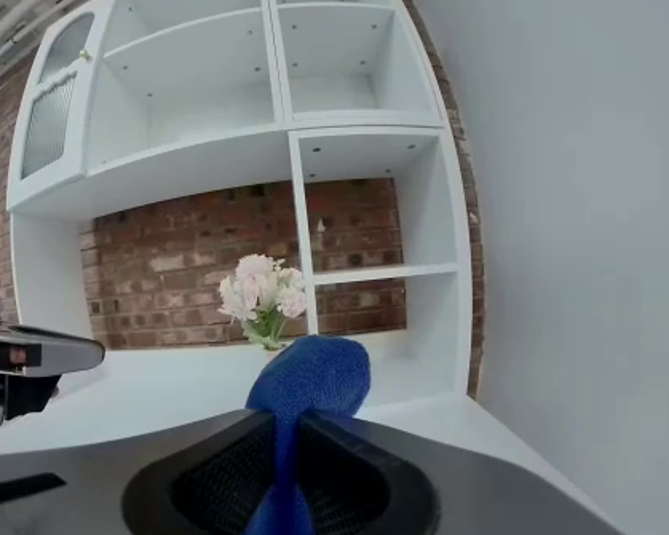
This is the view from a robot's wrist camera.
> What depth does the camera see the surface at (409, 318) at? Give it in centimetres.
61.3 cm
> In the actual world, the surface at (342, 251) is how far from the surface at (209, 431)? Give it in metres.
0.649 m
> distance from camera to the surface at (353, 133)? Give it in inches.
15.2 in
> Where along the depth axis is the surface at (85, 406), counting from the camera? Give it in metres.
0.324 m
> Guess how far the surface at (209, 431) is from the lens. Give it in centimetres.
6.2 cm
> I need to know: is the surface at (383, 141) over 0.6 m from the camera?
No
